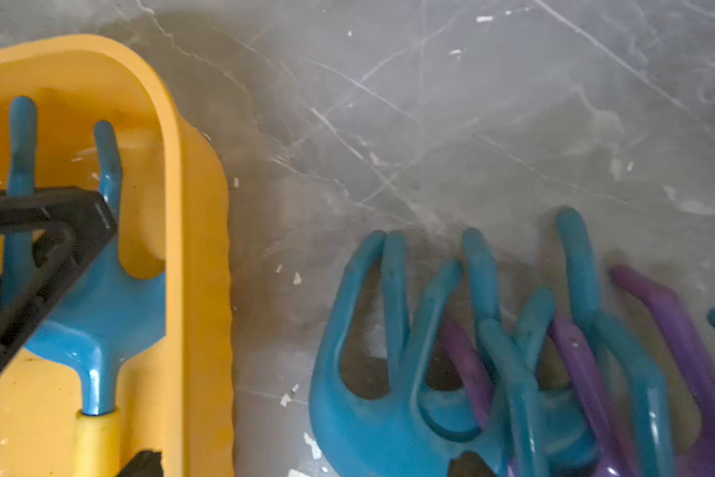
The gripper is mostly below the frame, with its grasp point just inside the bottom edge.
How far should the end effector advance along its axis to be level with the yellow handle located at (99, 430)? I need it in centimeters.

about 6.2 cm

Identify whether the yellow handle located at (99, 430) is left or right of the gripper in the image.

left

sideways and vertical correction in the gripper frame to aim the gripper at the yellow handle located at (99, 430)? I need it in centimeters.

8.3 cm to the left, 6.1 cm down

